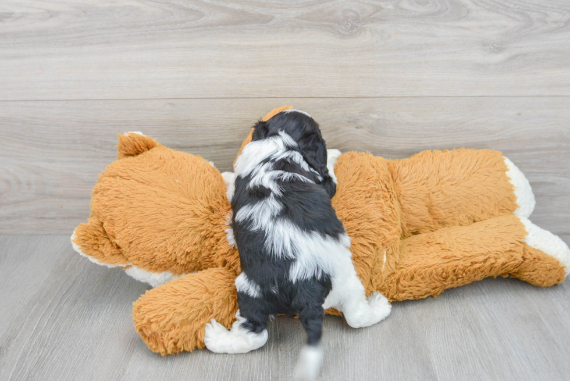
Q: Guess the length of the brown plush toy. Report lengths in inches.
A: 23.6 inches
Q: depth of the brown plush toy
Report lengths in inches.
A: 26.0 inches
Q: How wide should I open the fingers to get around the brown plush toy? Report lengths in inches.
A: 10.1 inches
